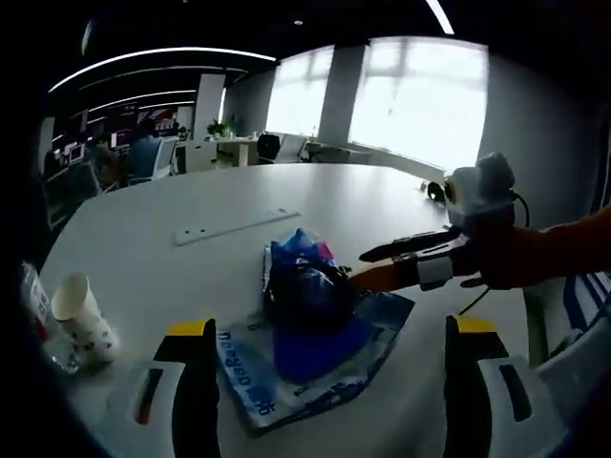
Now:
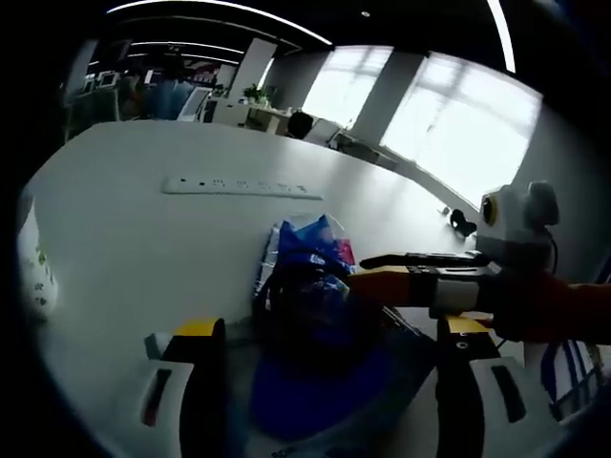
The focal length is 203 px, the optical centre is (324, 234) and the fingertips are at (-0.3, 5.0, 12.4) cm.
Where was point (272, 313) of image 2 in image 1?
[276, 302]
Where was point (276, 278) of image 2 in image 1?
[272, 281]
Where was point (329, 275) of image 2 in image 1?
[309, 268]
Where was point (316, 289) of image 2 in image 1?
[301, 280]
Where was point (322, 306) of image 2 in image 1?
[309, 290]
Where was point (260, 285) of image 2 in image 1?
[264, 289]
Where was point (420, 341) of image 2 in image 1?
[395, 298]
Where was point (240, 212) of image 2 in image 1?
[238, 244]
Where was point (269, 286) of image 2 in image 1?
[270, 288]
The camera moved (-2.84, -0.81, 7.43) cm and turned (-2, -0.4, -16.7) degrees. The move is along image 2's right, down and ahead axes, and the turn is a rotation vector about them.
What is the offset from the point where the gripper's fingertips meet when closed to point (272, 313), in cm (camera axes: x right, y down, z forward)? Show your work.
Same point in image 1: (276, 302)
Lens distortion: too large to triangulate
Estimated depth ≈ 13.8 cm
Right of the camera ≈ -3.9 cm
Down from the camera ≈ 5.8 cm
From the fingertips = (right, down, depth) − fingertips = (-3.9, 5.8, 13.8) − (-0.3, 5.0, 12.4) = (-3.6, 0.8, 1.4) cm
Between the fingers? maybe
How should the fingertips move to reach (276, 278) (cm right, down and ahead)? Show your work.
Same point in image 1: (272, 281)
Lens distortion: small
With the camera's turn undone = (272, 281) rotated by (2, 0.4, 16.7) degrees = (264, 257)
Disparity in y = 257 − 278 = -21 px
Pixels from centre = 257 − 234 = 23 px
Depth = (focal length × move down − pixels from centre × move ahead) / disparity = (203 × (-0.81) − 23 × 7.43) / (-21) = (-164.43 − 170.89) / (-21) = -335.32 / (-21) = 16.0 cm
Right of the camera ≈ -4.0 cm
Down from the camera ≈ 3.5 cm
From the fingertips = (right, down, depth) − fingertips = (-4.0, 3.5, 16.0) − (-0.3, 5.0, 12.4) = (-3.7, -1.5, 3.6) cm
Between the fingers? no
